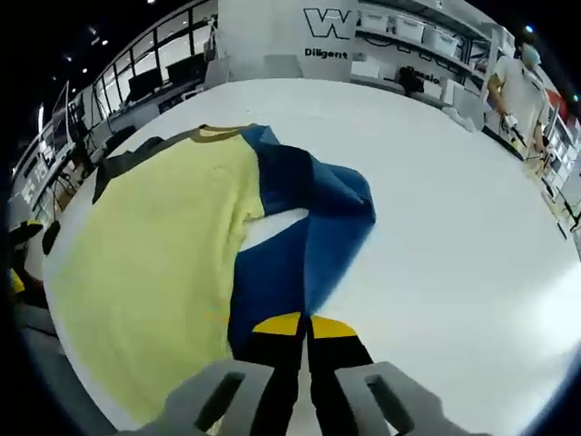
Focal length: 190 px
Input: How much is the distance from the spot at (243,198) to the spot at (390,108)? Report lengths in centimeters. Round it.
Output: 55 centimeters
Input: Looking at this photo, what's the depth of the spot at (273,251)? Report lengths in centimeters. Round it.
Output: 15 centimeters
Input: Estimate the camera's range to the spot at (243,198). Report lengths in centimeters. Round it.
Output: 19 centimeters
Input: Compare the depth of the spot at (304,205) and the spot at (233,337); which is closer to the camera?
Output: the spot at (233,337)
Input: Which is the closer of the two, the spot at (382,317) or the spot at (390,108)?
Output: the spot at (382,317)
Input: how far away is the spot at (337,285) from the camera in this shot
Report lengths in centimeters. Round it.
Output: 14 centimeters
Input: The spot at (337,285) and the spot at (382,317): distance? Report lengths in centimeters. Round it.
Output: 4 centimeters
